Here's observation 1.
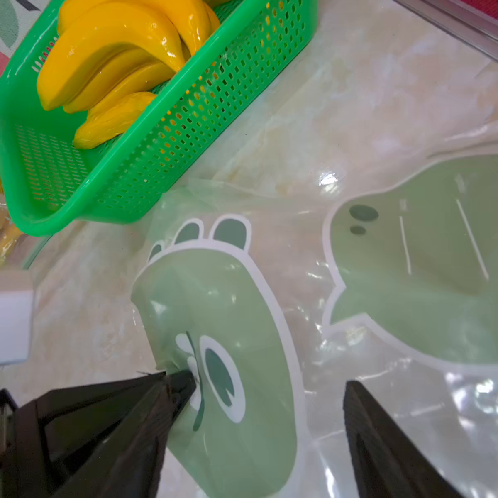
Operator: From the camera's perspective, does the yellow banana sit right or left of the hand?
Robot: left
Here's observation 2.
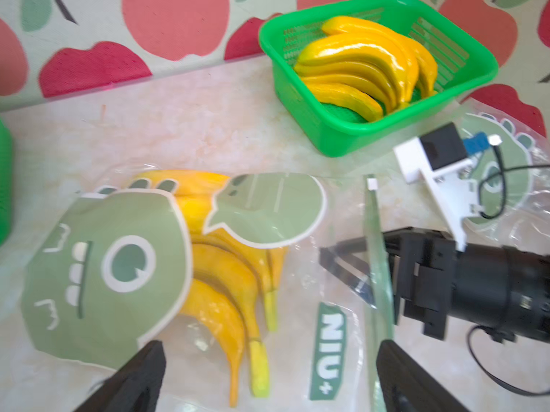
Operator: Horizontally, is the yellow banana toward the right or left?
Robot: right
